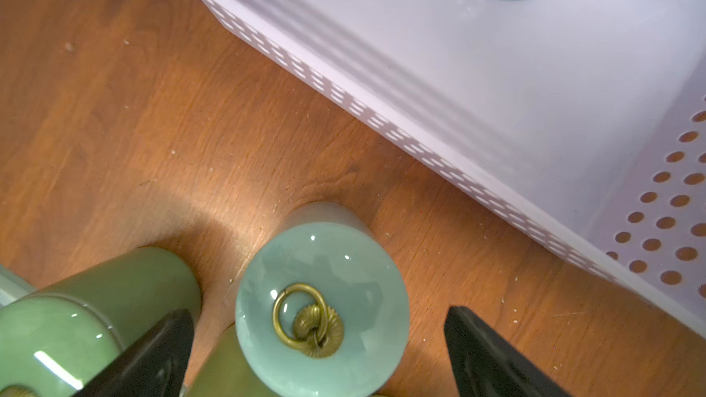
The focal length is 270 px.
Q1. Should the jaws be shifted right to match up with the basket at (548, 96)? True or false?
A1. True.

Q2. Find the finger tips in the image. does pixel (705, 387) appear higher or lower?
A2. Lower.

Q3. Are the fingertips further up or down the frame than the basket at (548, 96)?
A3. Down.

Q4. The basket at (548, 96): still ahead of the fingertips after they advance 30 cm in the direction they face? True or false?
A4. False.

